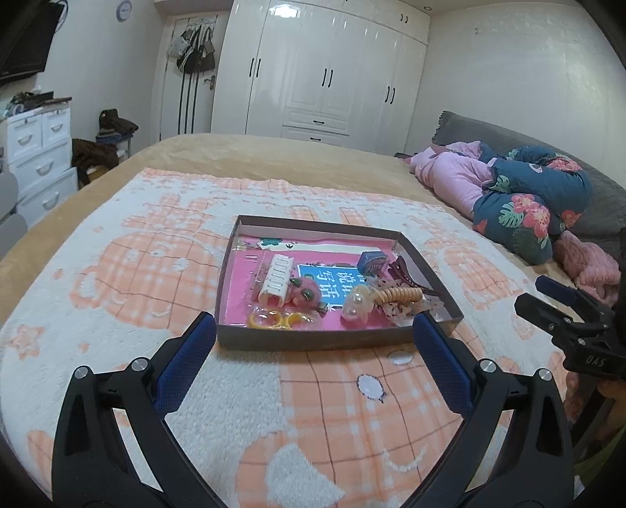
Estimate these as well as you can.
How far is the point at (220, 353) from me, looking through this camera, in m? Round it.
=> roughly 0.21 m
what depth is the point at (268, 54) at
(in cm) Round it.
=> roughly 193 cm
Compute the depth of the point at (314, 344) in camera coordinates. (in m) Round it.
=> roughly 0.23 m
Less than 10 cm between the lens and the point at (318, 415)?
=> no
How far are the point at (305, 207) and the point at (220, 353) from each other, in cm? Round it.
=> roughly 39 cm
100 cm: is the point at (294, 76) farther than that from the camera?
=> yes
